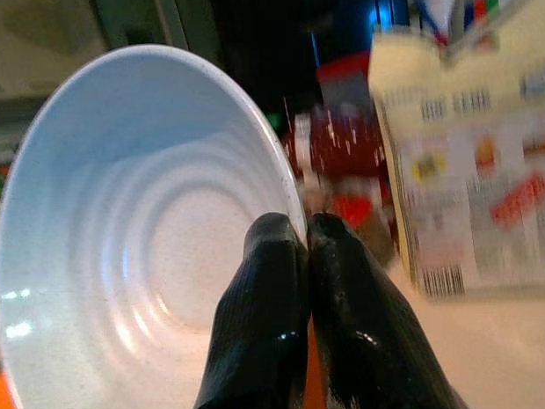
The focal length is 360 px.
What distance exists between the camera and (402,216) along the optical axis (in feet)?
0.997

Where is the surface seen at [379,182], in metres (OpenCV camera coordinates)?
(0.110, -0.023, 0.366)

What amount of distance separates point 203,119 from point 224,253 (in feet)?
0.194

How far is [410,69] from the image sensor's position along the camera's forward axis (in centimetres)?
28.8

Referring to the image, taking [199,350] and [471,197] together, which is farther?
[471,197]

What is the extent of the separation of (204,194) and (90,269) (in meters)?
0.079

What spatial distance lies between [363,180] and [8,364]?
0.320m

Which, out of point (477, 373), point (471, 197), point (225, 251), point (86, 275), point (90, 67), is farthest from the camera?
point (471, 197)

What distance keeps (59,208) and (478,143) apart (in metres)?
0.273

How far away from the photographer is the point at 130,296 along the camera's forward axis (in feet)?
0.609

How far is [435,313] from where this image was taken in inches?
11.63

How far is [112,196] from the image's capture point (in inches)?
7.23

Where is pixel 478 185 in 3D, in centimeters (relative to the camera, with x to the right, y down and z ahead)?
(15.5, -1.5, 26.5)

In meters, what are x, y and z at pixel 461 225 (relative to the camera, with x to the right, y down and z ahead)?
(0.149, 0.017, 0.280)

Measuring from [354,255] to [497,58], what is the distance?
0.886 feet

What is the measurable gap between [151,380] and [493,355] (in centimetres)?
22.0

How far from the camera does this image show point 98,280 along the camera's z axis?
187mm

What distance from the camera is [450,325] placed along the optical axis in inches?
10.95

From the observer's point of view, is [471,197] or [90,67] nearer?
[90,67]

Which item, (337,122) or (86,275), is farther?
(337,122)

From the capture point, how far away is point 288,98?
0.555 m

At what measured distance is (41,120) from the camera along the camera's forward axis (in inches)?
6.13

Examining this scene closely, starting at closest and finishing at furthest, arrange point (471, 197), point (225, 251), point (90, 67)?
1. point (90, 67)
2. point (225, 251)
3. point (471, 197)
